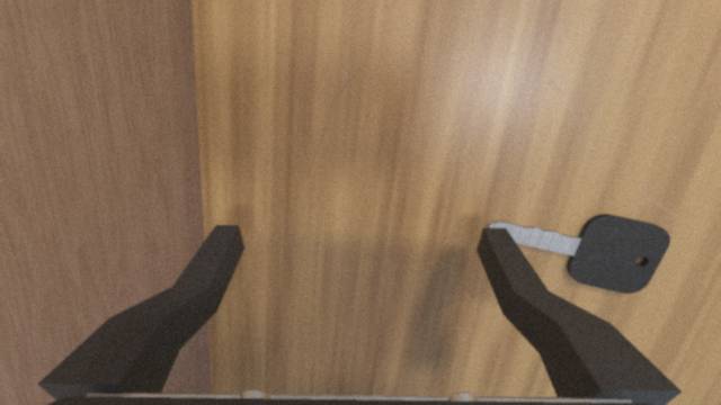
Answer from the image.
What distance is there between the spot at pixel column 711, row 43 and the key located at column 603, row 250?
Roughly 6.9 centimeters
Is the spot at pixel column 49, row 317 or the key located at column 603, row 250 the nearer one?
The key located at column 603, row 250
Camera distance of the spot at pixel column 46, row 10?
Roughly 21.7 centimeters
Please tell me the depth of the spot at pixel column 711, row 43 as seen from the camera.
Roughly 9.5 centimeters
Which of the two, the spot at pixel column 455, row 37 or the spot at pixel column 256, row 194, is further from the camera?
The spot at pixel column 256, row 194
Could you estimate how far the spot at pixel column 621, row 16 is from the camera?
Roughly 9.6 centimeters
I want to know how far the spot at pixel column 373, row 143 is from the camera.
Roughly 11.8 centimeters
